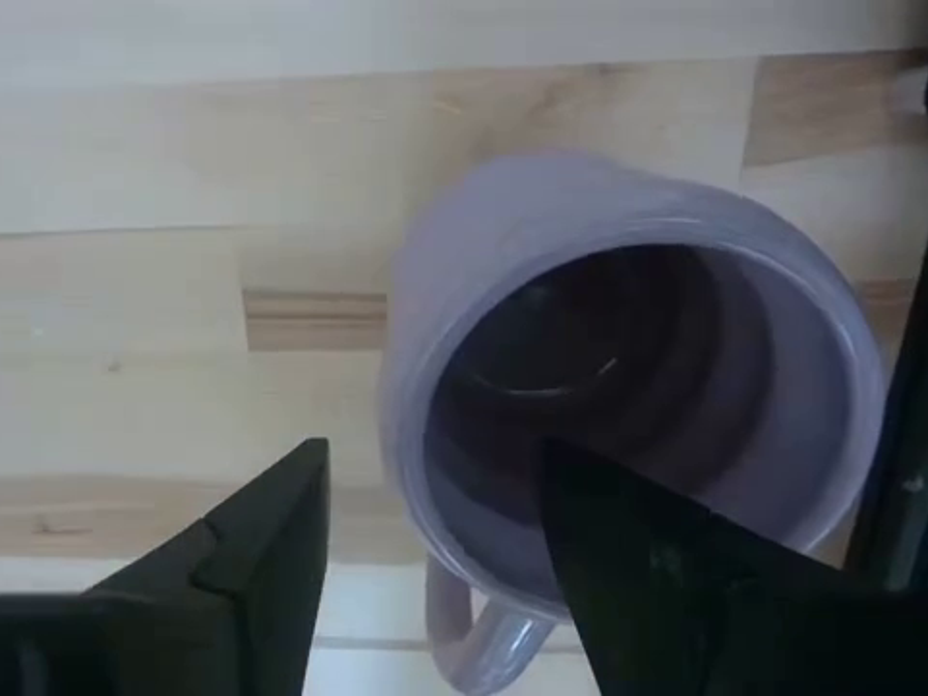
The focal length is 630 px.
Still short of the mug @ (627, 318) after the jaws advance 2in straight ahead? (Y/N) Y.
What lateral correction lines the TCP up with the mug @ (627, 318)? Approximately 0.067m to the right.
